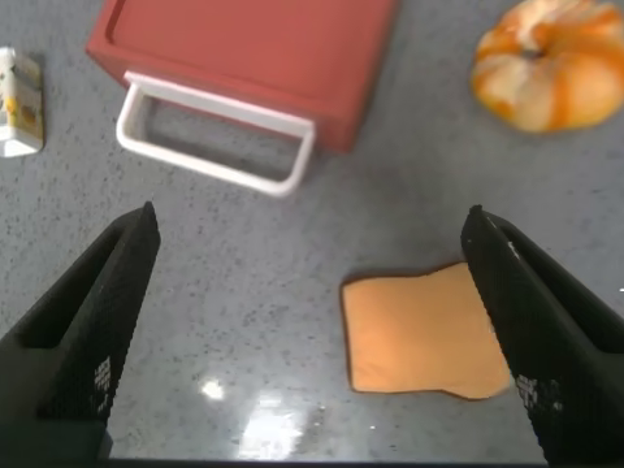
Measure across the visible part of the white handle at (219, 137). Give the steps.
Actual size ≈ 15.0 cm
Edge pixels: (122, 111), (307, 162)
Size in the image = √((307 - 122)² + (162 - 111)²) = 192 px
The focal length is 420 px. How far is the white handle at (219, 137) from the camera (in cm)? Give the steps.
Depth = focal length · actual size / size in the image = 420 · 15.0 / 192 = 32.8 cm
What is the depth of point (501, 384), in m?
0.290
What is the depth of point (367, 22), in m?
0.281
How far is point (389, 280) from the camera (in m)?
0.309
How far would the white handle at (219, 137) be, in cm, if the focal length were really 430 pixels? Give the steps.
Depth = focal length · actual size / size in the image = 430 · 15.0 / 192 = 33.6 cm
